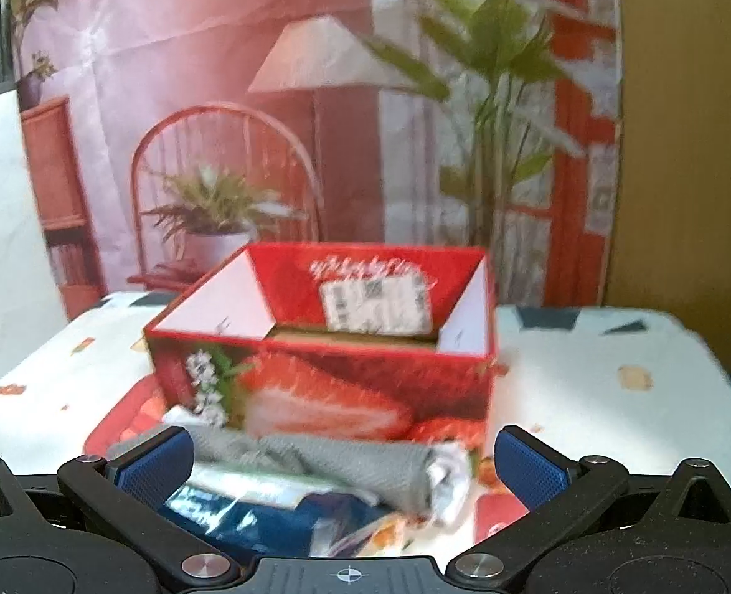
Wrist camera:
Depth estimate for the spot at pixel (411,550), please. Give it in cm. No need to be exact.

32 centimeters

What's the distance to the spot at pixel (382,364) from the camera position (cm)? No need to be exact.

35 centimeters

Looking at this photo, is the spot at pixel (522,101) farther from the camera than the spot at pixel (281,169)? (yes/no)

no

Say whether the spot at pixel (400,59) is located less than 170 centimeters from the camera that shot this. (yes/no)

yes

